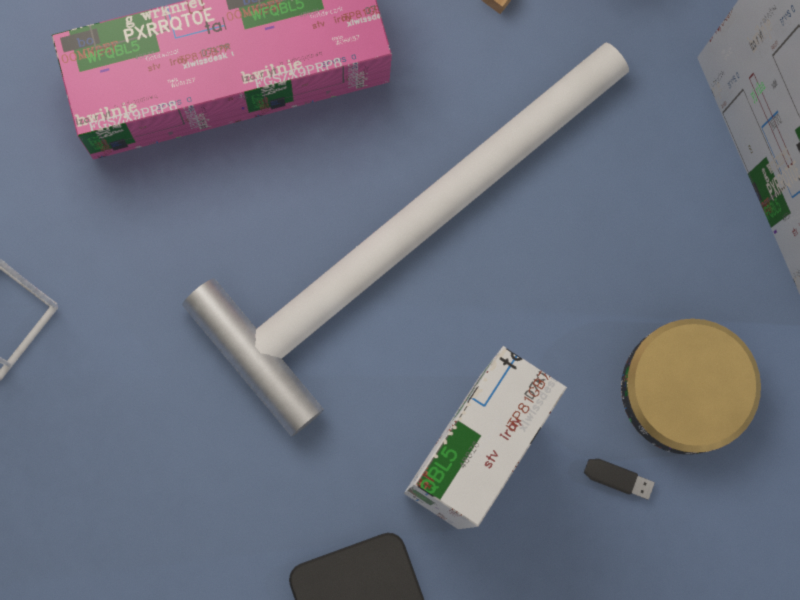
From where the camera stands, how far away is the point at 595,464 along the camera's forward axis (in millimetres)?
1114

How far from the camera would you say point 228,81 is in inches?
42.51

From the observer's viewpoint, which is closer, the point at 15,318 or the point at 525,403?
the point at 525,403

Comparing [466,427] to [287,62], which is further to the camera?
[287,62]

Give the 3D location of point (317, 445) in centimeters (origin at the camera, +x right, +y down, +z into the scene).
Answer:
(-5.3, 9.4, 111.7)

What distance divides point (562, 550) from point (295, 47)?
0.36 metres

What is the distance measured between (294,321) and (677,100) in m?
0.30

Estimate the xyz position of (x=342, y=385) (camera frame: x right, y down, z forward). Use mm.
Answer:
(-37, 55, 1123)

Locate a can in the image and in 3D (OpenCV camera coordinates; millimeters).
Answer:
[691,386], at (184, 55, 1095)

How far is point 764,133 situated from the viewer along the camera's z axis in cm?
108.4

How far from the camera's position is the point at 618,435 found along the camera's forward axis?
1.12 m

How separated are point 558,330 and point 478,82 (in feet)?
0.57

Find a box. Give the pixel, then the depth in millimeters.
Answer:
[214, 65], 1081 millimeters

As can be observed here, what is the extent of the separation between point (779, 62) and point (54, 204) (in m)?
0.47

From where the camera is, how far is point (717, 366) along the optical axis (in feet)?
3.60

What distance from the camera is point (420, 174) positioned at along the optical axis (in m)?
1.14

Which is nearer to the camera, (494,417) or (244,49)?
(494,417)

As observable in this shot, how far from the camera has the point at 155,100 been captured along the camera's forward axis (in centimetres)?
107.7

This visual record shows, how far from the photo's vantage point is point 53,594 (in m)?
1.10
